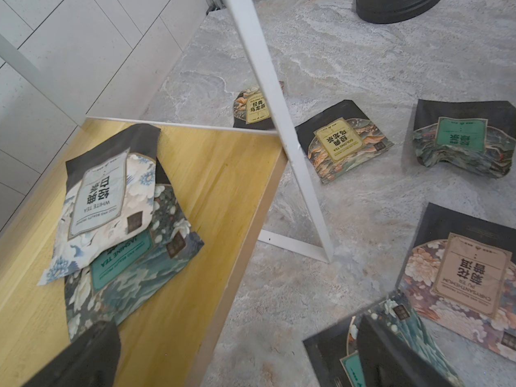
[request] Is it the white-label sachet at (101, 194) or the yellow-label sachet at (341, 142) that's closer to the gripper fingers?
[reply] the white-label sachet
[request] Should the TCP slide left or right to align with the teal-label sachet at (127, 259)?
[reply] left
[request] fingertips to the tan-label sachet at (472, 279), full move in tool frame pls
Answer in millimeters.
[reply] 174 millimeters to the right / 68 millimeters down / 86 millimeters forward
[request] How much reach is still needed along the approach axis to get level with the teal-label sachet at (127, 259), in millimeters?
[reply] approx. 36 millimeters
